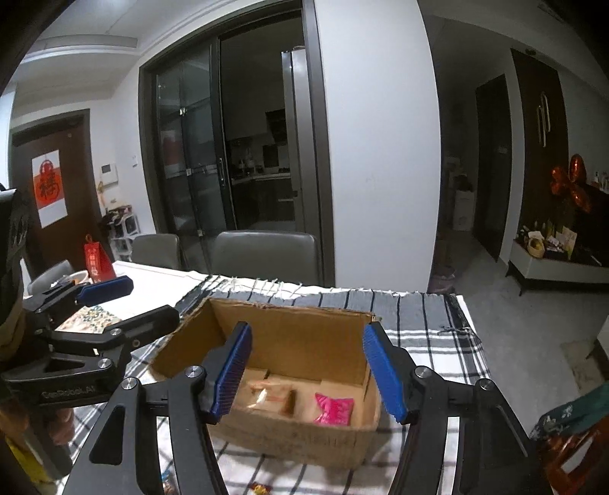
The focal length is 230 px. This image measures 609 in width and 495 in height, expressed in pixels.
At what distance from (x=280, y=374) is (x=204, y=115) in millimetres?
1698

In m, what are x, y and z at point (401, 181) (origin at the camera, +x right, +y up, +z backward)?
(0.484, 0.420, -1.100)

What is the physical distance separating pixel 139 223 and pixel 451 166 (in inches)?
152.09

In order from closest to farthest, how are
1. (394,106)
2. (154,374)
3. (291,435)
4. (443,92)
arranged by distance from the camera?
1. (291,435)
2. (154,374)
3. (394,106)
4. (443,92)

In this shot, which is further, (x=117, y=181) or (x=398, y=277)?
(x=117, y=181)

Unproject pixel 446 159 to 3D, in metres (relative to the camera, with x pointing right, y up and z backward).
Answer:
(1.975, 1.467, -2.701)

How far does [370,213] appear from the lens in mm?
1228

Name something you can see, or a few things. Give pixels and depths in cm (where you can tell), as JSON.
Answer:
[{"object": "pink snack packet", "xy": [334, 409], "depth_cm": 25.2}, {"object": "cloth", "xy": [437, 316], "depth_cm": 44.4}, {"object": "clear tan packet", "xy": [266, 394]}, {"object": "open cardboard box", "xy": [304, 437], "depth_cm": 15.4}, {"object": "wrapped candy", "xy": [259, 487]}, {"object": "red paper bag", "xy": [99, 261]}]

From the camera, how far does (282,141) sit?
3.288m

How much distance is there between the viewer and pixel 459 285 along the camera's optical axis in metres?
1.716

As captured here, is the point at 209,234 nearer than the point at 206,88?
No

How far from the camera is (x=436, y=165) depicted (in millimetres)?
1002

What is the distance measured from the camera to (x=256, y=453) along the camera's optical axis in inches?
9.01

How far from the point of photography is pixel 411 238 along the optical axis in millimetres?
1221

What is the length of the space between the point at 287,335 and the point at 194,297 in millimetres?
402

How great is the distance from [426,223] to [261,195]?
280.2 centimetres

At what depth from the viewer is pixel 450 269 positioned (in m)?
1.487

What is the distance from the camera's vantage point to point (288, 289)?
59.6cm
